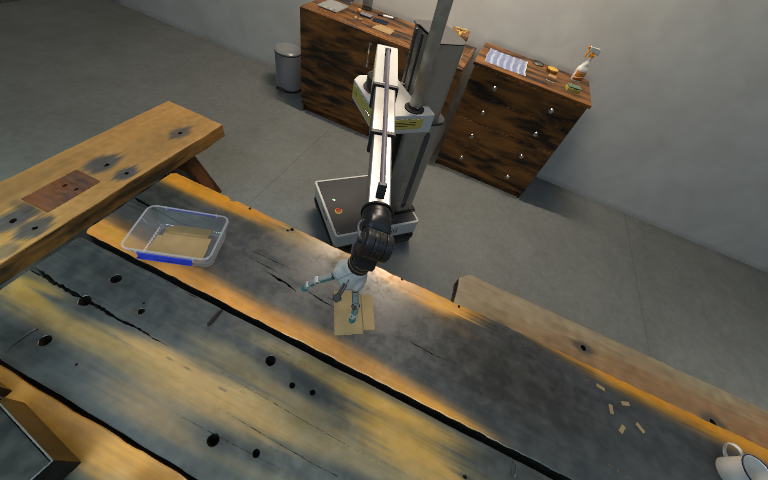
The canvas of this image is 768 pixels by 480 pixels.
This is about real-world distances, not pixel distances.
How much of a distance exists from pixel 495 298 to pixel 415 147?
2.828ft

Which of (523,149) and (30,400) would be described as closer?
(30,400)

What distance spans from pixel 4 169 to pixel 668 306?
4625 mm

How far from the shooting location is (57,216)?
1314 millimetres

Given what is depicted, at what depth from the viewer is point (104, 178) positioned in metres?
1.480

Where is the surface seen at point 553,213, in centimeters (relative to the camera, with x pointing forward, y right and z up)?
(271.7, 150.7, 23.6)

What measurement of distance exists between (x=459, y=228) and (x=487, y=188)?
63.4 cm

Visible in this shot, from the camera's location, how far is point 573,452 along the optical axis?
85.7cm

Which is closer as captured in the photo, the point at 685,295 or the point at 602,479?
the point at 602,479

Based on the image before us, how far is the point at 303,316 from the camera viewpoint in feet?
3.090

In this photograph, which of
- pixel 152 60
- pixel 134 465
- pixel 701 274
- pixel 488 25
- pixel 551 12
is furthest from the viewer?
pixel 152 60

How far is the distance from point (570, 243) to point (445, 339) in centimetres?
205.5

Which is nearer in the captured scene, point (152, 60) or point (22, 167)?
point (22, 167)

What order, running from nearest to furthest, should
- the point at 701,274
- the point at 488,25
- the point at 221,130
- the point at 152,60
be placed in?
the point at 221,130
the point at 488,25
the point at 701,274
the point at 152,60

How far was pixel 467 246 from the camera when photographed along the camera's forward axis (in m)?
2.274

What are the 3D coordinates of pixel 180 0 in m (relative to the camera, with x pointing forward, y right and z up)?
(3.179, -2.117, 2.491)

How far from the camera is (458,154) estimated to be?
265.7 cm

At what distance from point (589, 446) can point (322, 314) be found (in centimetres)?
86.3

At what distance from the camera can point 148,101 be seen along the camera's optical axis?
2.565 m

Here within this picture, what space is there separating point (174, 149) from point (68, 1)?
3.473 metres

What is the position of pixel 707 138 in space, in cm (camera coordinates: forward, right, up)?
(230.1, 243.6, 76.4)

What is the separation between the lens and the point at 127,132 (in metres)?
1.695

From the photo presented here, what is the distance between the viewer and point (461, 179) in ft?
9.041
